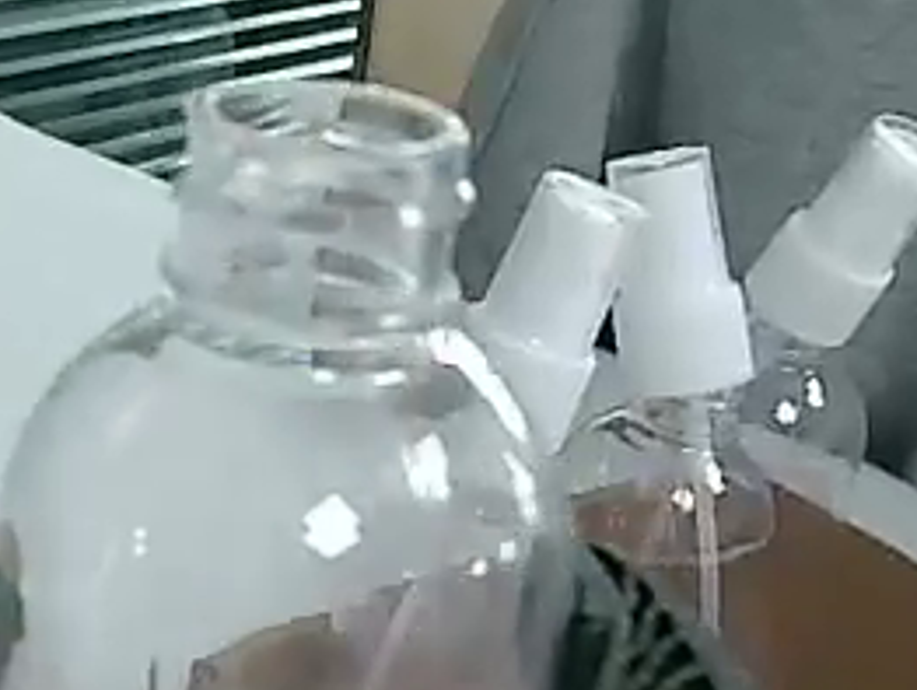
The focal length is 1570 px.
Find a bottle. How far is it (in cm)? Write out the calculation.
Pixel: (281, 548)
Opposite edges: (19, 633), (554, 633)
Span in the image = 554 - 19 = 535 px
Physical span ≈ 4.1 cm
Depth = focal length · physical span / span in the image = 1570 · 4.1 / 535 = 12.0 cm
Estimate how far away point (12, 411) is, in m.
0.444
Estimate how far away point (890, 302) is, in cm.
48.4
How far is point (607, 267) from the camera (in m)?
0.239
